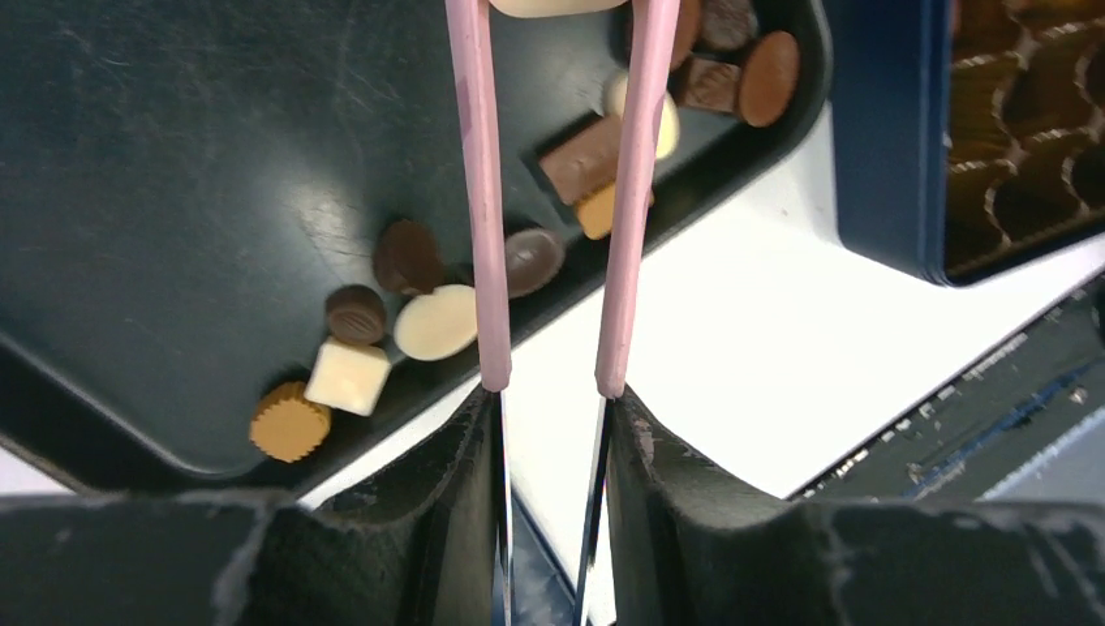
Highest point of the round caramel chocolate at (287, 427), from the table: 1.9 cm
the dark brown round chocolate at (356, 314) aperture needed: 2.3 cm
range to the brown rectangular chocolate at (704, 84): 22.2 cm
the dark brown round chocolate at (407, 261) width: 2.7 cm
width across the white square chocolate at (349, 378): 2.8 cm
